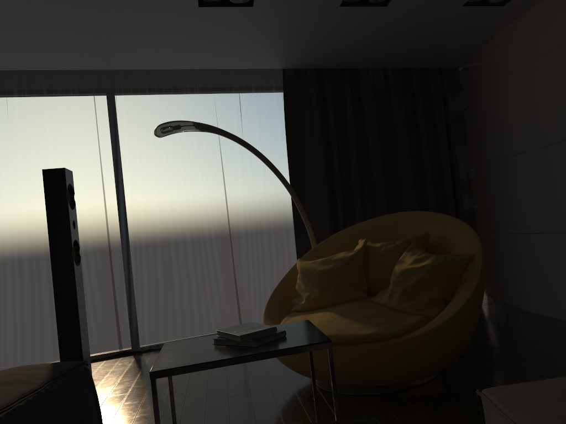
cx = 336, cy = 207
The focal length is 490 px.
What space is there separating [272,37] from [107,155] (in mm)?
1952

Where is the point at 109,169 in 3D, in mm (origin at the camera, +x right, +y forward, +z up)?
(-2109, 4511, 353)

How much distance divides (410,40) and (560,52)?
1247 millimetres

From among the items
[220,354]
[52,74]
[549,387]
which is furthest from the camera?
[52,74]

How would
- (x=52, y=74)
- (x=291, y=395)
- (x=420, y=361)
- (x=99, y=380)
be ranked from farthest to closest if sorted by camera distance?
(x=52, y=74), (x=99, y=380), (x=291, y=395), (x=420, y=361)

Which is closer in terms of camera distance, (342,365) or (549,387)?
(549,387)

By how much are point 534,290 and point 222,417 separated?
2.85 m

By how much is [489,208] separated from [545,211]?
1.01 m

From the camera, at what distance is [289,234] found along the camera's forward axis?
506 centimetres

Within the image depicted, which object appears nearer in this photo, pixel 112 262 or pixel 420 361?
pixel 420 361

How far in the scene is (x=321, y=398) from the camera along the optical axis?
2.74 m

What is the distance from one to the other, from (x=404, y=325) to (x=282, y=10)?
229 centimetres

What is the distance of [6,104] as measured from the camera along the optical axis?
431 cm

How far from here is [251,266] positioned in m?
4.89

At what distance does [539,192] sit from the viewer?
4.01m

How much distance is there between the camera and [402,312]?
2.77 metres

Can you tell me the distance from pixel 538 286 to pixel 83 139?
425 centimetres

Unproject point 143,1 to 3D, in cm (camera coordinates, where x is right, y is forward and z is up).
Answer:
(-122, 307, 130)

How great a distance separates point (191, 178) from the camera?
4.74 meters

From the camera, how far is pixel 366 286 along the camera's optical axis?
10.4ft

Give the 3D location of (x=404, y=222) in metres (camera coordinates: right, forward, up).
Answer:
(0.49, 3.51, -0.11)

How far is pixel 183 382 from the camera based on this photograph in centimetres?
336

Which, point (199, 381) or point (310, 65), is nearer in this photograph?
point (199, 381)
